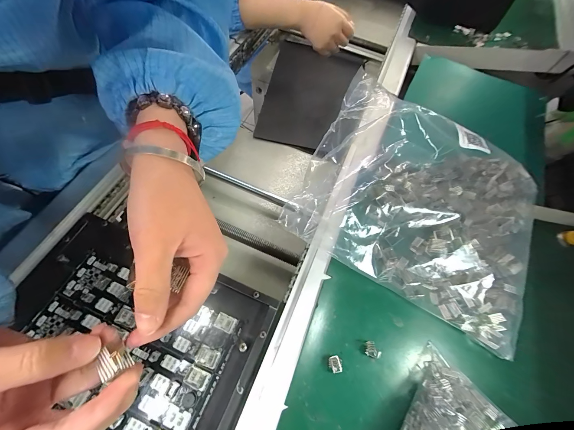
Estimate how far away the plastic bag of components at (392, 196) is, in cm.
30.5
